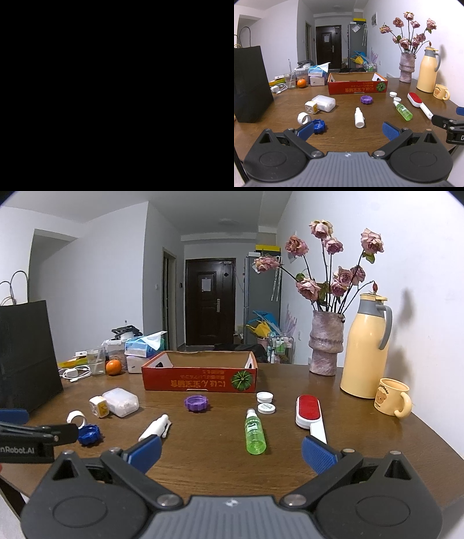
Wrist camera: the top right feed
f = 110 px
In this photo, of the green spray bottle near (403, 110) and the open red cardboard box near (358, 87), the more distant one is the open red cardboard box.
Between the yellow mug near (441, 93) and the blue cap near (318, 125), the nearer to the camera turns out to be the blue cap.
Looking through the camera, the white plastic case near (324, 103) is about 41.5 centimeters away.
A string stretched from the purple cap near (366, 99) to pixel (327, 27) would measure 487.0 centimeters.
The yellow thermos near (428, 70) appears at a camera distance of 55.5 centimeters.
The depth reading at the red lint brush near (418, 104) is 42.3 centimeters.
